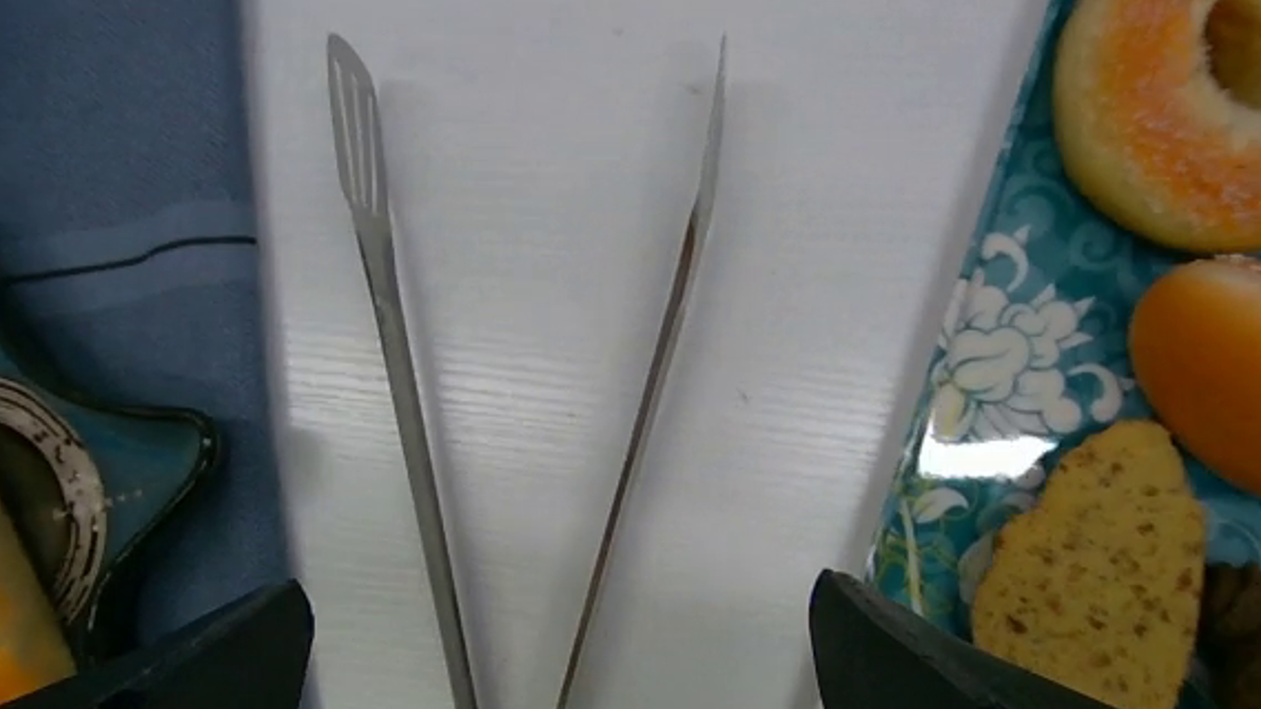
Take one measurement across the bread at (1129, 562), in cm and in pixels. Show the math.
Physical span ~ 5.8 cm
Endpoints: (1011, 519), (1200, 589)
Span in pixels = sqrt((1200 - 1011)**2 + (589 - 519)**2) = 202 px
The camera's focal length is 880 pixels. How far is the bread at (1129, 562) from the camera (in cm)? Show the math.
Distance from the camera = focal length * physical span / span in pixels = 880 * 5.8 / 202 = 25.3 cm
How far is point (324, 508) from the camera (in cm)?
31.0
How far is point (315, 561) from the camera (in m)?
0.31
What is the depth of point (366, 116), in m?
0.31
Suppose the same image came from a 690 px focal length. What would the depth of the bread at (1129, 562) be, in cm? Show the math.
Distance from the camera = focal length * physical span / span in pixels = 690 * 5.8 / 202 = 19.8 cm
